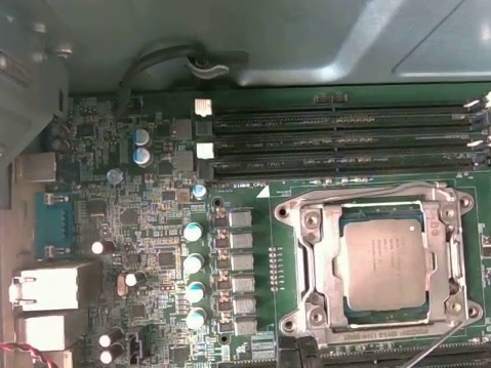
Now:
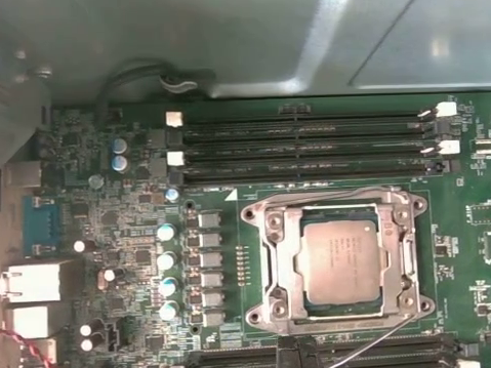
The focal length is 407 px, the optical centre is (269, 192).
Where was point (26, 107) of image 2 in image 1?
[43, 89]
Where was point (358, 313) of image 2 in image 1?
[401, 320]
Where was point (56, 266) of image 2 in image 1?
[74, 269]
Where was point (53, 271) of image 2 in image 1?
[71, 275]
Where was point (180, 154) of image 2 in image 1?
[210, 146]
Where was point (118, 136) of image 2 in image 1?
[139, 127]
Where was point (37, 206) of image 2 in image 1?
[50, 204]
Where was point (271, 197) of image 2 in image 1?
[306, 194]
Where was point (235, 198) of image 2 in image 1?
[267, 195]
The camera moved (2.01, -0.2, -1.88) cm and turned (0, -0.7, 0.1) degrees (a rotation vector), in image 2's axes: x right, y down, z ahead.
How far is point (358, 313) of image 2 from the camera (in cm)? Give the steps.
In image 1: (401, 320)
Lens distortion: small
Without the rotation = (401, 320) rotated by (0, 0.7, -0.1) degrees = (407, 320)
Disparity in x = 407 - 358 = 49 px
Pixels from centre = 407 - 269 = 138 px
Depth = (focal length · move right - pixels from centre · move ahead) / disparity = (407 · 2.01 - 138 · (-1.88)) / 49 = (818.07 - (-259.44)) / 49 = 1077.51 / 49 = 22.0 cm
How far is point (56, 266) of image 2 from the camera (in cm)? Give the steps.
In image 1: (74, 269)
Lens distortion: small
Without the rotation = (74, 269) rotated by (0, 0.7, -0.1) degrees = (80, 269)
Disparity in x = 80 - 56 = 24 px
Pixels from centre = 80 - 269 = -189 px
Depth = (focal length · move right - pixels from centre · move ahead) / disparity = (407 · 2.01 - (-189) · (-1.88)) / 24 = (818.07 - 355.32) / 24 = 462.75 / 24 = 19.3 cm
